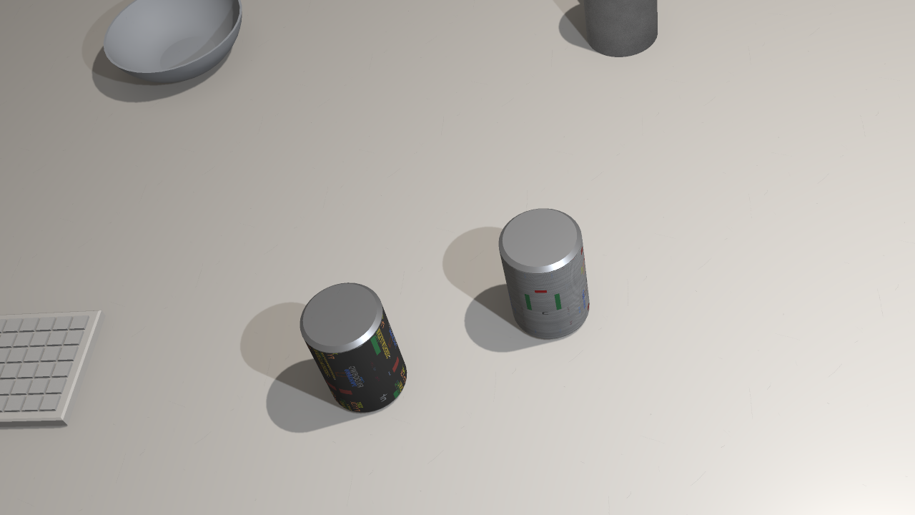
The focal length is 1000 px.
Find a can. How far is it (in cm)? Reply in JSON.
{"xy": [354, 347], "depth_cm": 84.4}
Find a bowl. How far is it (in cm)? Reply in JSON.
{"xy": [172, 37], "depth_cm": 133.6}
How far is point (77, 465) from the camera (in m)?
0.945
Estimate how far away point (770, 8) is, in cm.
118.0
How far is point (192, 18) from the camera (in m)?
1.339
